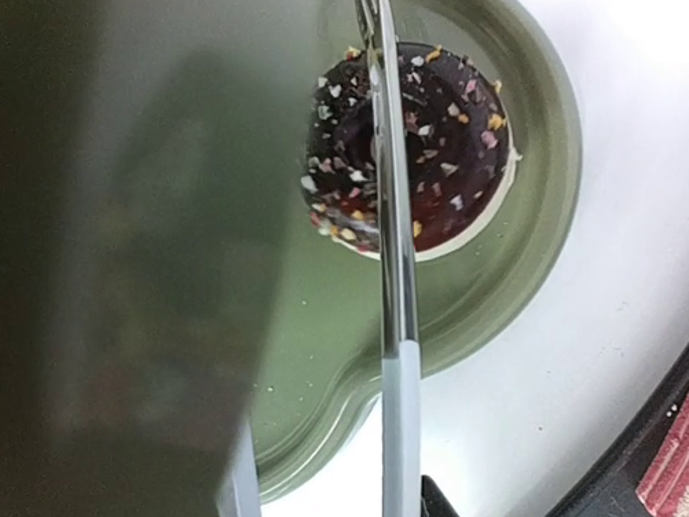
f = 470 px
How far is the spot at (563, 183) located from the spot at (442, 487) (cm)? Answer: About 11.1 centimeters, straight-line.
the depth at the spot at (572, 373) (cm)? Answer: The spot at (572, 373) sits about 14.1 centimeters away.
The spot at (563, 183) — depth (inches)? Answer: About 5.4 inches.
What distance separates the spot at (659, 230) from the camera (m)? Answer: It's about 0.134 meters away.
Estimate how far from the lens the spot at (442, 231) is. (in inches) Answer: That's 5.1 inches.
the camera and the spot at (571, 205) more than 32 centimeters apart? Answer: No.
